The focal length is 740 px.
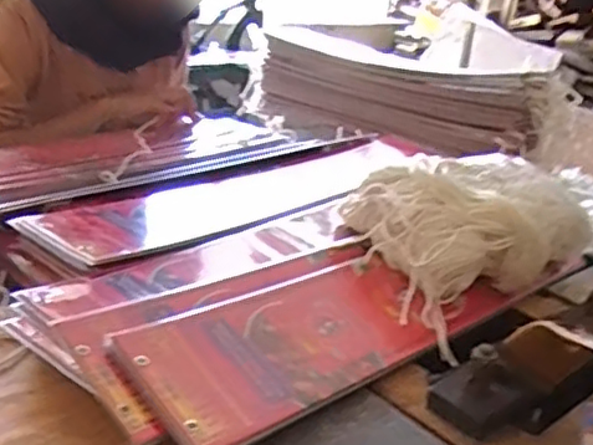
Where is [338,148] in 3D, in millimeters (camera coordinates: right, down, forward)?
(59, -103, 1029)

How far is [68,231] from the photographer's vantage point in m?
0.652

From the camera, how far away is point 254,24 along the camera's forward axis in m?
2.839

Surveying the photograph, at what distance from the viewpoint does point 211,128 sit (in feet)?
3.761

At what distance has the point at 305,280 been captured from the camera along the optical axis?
628mm

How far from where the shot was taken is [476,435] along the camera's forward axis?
1.712 feet

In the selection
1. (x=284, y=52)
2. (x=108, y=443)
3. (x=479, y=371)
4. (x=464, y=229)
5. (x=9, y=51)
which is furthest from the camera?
(x=284, y=52)

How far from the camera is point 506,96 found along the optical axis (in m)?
1.105

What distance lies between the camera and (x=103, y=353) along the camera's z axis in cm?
48.1

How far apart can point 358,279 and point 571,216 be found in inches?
9.88

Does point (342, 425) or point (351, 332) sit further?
point (351, 332)

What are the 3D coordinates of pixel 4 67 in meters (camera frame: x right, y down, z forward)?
(-0.419, -0.222, 1.055)

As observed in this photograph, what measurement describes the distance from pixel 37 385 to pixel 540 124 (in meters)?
0.835

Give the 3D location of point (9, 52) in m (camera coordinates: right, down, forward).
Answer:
(-0.410, -0.242, 1.050)

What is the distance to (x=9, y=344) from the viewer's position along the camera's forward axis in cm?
56.0

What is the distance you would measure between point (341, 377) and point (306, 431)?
5.5cm

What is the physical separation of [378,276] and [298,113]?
2.612 ft

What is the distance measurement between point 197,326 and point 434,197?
25.8cm

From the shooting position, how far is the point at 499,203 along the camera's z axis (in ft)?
2.153

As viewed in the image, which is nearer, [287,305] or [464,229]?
[287,305]

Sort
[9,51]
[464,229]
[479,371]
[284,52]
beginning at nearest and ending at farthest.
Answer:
[479,371] < [464,229] < [9,51] < [284,52]

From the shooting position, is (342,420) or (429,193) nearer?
(342,420)

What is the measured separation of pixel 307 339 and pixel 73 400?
6.78 inches
